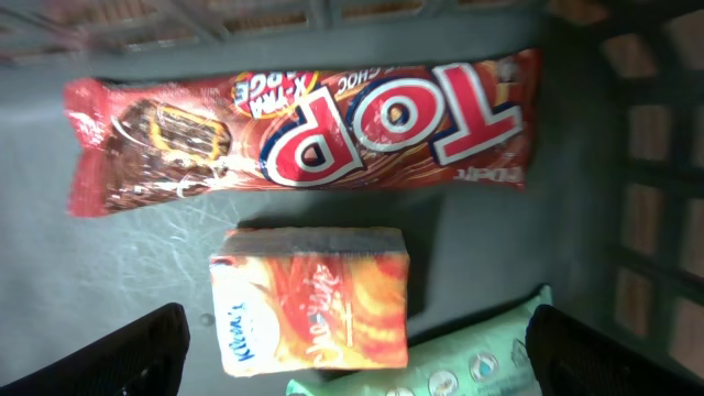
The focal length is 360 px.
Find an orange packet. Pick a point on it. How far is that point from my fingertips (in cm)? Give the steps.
Where the fingertips would meet: at (351, 325), depth: about 9.5 cm
Orange packet: at (309, 282), depth: about 12.9 cm
Forward = object depth - fingertip depth = 12.9 - 9.5 = 3.4 cm
Right of the fingertips: about -1.5 cm
Down from the fingertips: about -0.4 cm
Distance = sqrt(forward^2 + right^2 + down^2) = sqrt(3.4^2 + (-1.5)^2 + (-0.4)^2) = 3.7 cm
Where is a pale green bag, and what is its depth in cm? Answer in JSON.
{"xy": [473, 362], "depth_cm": 15.2}
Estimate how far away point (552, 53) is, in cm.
13.5
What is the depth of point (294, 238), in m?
0.141
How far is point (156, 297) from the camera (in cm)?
16.0
